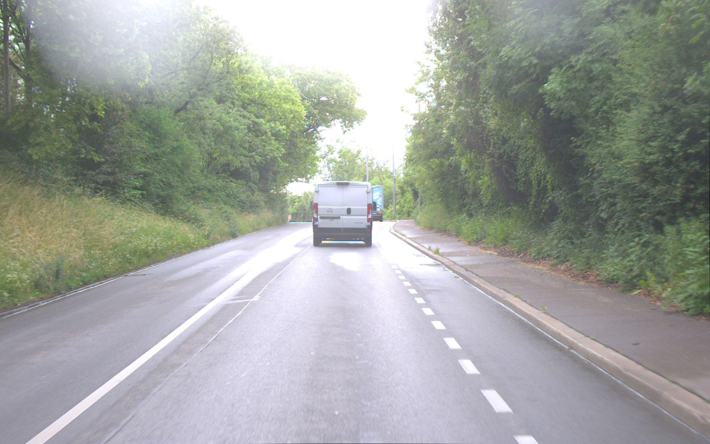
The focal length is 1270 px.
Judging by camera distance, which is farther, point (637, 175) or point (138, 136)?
point (138, 136)

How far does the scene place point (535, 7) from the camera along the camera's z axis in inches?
991

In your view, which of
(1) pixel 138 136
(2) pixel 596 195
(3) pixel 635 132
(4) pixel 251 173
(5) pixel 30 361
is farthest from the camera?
(4) pixel 251 173

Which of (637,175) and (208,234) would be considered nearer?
(637,175)

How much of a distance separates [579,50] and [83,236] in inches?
504

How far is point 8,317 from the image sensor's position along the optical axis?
1915 centimetres

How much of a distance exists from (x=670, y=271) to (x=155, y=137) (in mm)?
32441

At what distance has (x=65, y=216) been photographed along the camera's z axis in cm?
3032

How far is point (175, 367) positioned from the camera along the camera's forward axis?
1186cm

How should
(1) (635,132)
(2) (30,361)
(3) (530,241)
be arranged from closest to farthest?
(2) (30,361)
(1) (635,132)
(3) (530,241)

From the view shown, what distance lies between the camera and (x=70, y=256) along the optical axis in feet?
86.1

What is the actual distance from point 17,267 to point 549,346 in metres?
11.3

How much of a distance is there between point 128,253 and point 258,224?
39183 mm

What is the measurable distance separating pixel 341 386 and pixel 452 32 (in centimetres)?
2404

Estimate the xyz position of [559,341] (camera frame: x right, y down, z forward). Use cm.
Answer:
(232, 138, 1423)

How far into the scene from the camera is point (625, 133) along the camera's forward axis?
67.3 feet

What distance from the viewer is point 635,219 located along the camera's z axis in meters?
19.7

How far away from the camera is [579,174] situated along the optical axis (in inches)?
1018

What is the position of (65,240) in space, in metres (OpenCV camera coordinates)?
(-6.25, 0.50, 27.55)

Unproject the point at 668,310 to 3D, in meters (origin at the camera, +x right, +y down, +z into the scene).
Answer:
(3.94, 1.15, 15.80)

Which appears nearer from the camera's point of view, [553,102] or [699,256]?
[699,256]

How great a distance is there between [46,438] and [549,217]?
25.3m

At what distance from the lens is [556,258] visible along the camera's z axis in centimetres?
2804
